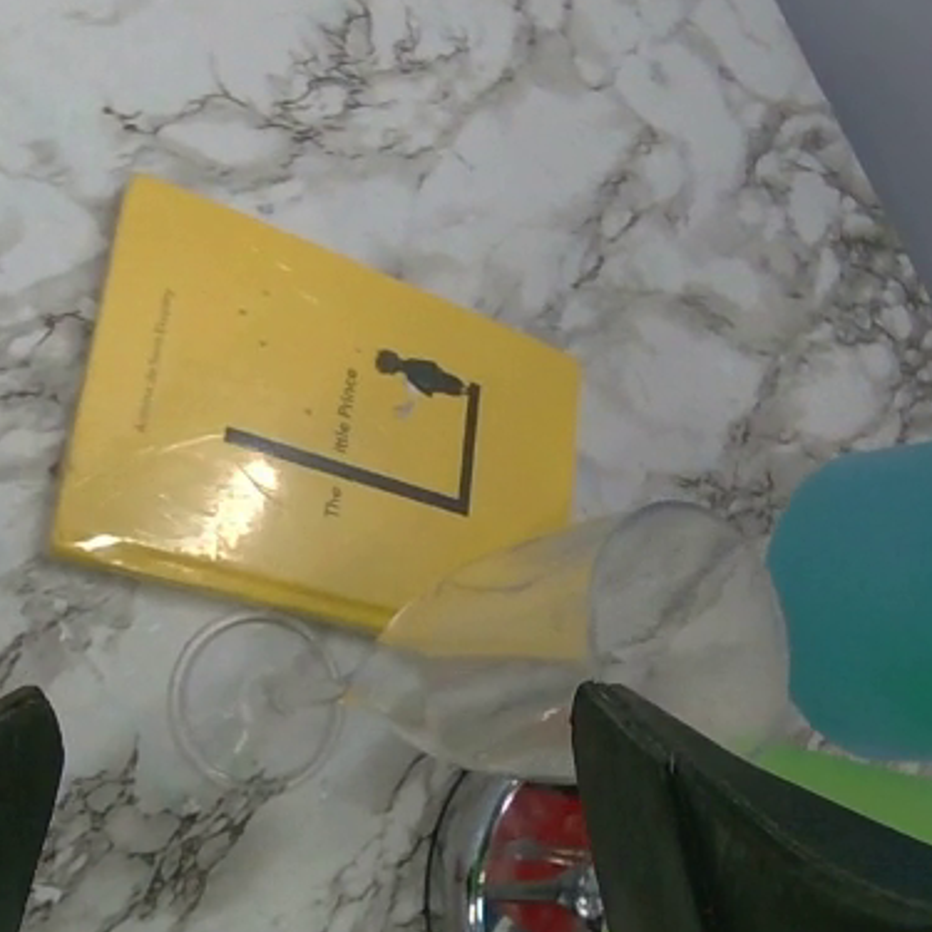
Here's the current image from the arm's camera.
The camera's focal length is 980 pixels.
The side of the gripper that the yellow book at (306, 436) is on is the left.
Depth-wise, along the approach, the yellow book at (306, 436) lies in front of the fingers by 20 cm.
